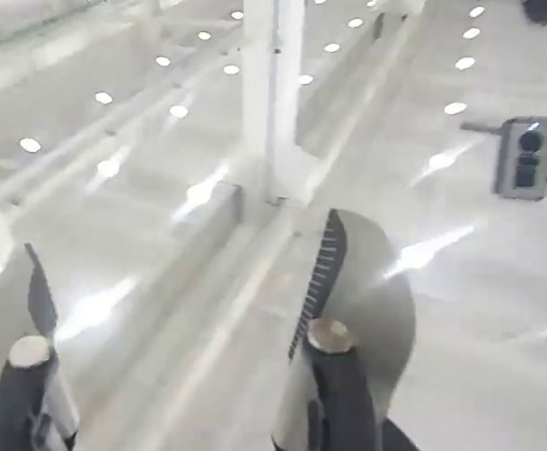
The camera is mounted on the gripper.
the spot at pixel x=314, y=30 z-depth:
808.0 cm
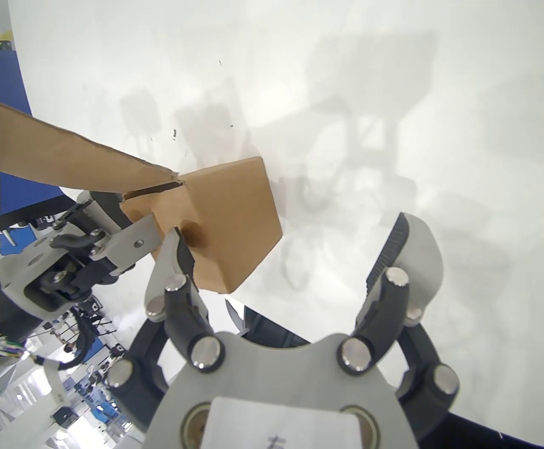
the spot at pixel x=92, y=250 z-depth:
11.7 cm
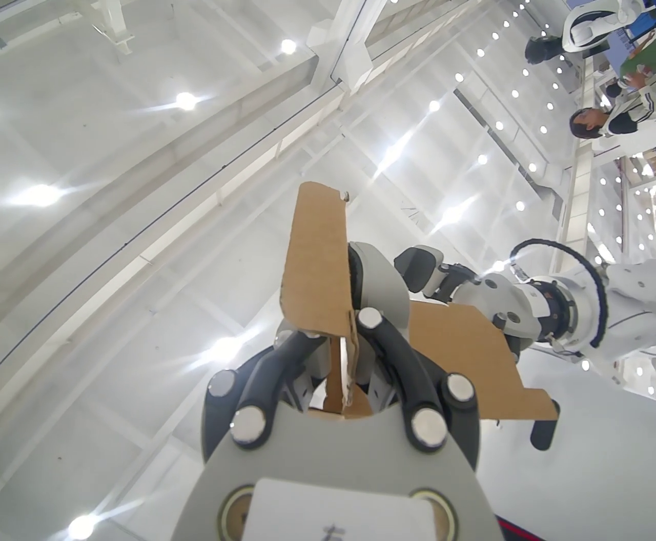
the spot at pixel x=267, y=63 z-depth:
404.8 cm
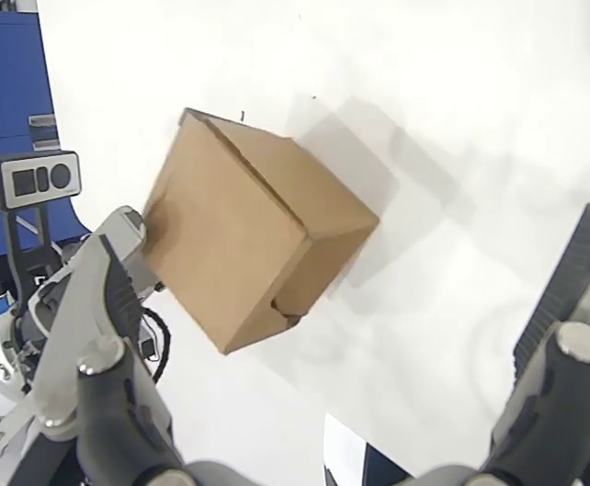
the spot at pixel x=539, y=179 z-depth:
17.6 cm
